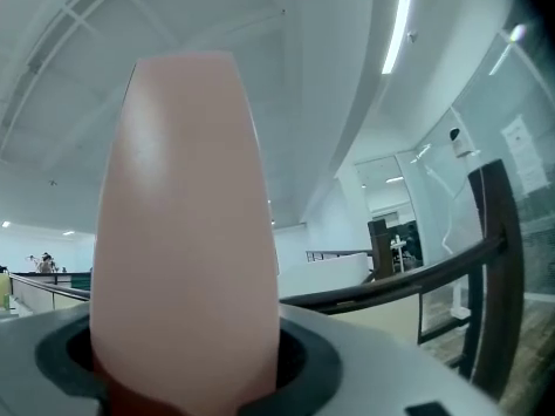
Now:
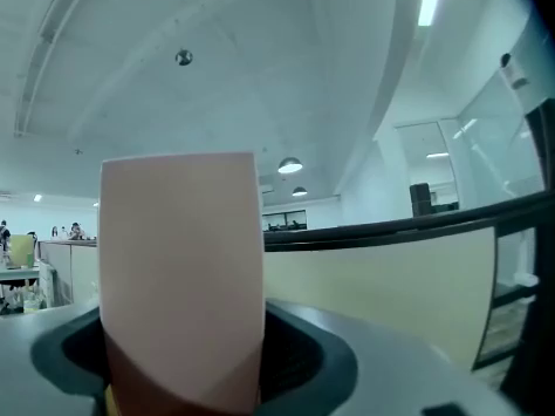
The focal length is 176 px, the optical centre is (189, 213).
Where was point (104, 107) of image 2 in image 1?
[82, 140]
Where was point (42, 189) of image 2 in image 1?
[13, 216]
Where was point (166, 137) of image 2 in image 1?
hidden
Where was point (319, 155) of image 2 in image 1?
[285, 188]
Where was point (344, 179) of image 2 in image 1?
[309, 209]
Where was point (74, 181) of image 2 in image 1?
[46, 211]
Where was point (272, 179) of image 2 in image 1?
hidden
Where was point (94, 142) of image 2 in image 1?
[68, 172]
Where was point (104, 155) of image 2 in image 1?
[78, 186]
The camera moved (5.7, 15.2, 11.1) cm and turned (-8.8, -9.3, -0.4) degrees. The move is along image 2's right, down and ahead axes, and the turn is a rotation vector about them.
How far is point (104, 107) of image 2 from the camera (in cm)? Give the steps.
Match in image 1: (82, 140)
Lens distortion: too large to triangulate
Estimated depth: about 290.1 cm
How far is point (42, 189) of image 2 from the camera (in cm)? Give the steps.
Match in image 1: (13, 216)
Lens distortion: too large to triangulate
Estimated depth: about 370.2 cm
